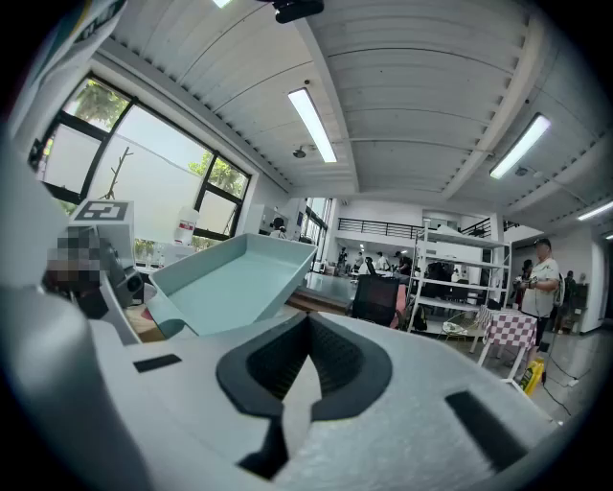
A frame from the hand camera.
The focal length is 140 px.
<question>Is it the case that pixel (427,166) lies farther from the camera than pixel (346,172)? Format: JSON</question>
<answer>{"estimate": false}</answer>
<question>Work out how far pixel (237,161) is from pixel (427,166). [metres] Format: JSON</question>
<answer>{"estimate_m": 3.77}</answer>
<question>Depth estimate for pixel (428,172), please. [metres] Format: JSON</question>
<answer>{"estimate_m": 2.13}</answer>
<question>the depth at pixel (237,161) (metres)? Format: JSON</question>
<answer>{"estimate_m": 2.63}</answer>
